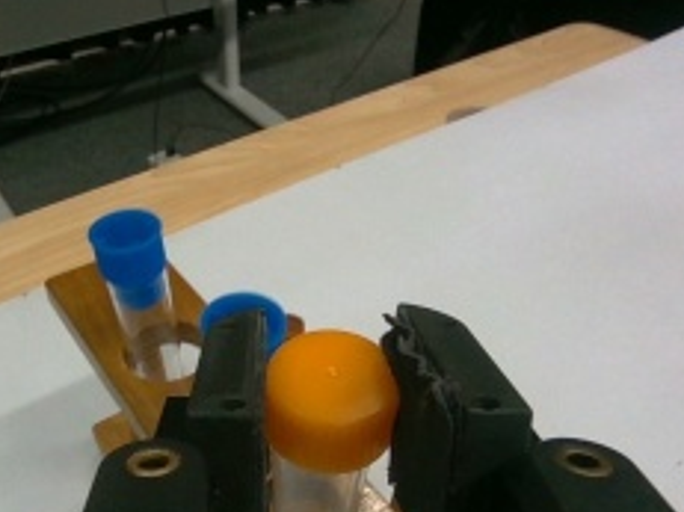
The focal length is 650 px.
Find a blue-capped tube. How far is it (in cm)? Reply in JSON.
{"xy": [128, 241], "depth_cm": 14.3}
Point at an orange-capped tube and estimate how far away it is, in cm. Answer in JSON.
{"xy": [333, 398], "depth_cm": 8.5}
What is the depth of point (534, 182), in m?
0.385
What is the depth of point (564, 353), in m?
0.284
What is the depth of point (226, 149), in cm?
45.3
